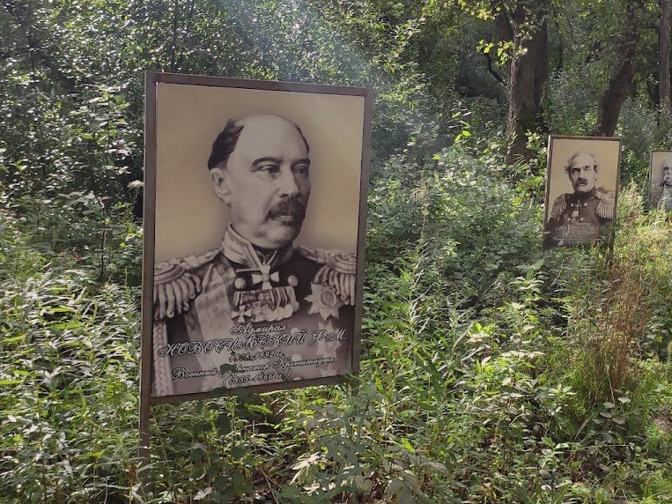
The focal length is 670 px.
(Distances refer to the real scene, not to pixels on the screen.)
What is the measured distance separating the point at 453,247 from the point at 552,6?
1197 cm

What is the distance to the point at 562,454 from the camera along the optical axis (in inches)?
167

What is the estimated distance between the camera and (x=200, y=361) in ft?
10.9

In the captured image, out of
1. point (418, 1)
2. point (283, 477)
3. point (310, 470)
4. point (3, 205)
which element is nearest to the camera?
point (310, 470)

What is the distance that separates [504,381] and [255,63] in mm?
6128

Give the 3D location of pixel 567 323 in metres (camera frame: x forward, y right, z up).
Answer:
(5.76, 2.03, -0.63)

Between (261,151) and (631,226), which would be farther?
(631,226)

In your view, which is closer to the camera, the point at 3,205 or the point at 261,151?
the point at 261,151

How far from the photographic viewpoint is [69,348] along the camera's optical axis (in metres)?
4.32

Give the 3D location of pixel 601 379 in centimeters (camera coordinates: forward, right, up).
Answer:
(481, 195, -93)

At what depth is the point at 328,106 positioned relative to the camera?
11.6ft

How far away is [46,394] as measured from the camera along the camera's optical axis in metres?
3.67

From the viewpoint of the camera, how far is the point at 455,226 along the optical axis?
23.0ft

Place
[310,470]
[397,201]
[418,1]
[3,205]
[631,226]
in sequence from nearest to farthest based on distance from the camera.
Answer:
[310,470] < [3,205] < [397,201] < [631,226] < [418,1]

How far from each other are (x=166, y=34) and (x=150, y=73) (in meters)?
5.75

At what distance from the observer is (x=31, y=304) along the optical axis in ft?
12.3

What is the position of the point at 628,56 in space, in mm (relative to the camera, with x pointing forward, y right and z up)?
(11692, 5354, 3572)

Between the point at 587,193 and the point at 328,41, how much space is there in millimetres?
4326

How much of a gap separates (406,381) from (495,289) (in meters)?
2.20

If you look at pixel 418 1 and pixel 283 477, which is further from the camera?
pixel 418 1

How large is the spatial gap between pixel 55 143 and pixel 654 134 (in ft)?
51.4

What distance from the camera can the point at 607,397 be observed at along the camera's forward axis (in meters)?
4.79

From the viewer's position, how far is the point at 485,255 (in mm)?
6715
